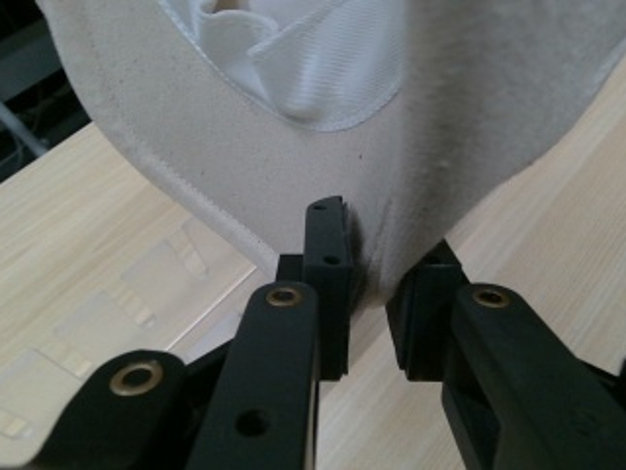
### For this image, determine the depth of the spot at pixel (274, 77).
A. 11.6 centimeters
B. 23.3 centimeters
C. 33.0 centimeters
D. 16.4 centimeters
D

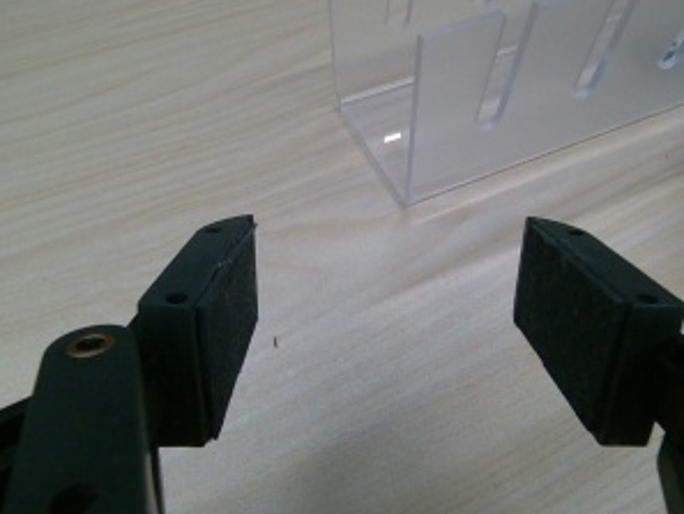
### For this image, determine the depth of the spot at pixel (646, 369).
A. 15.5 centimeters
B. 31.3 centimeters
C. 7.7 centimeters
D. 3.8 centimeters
C

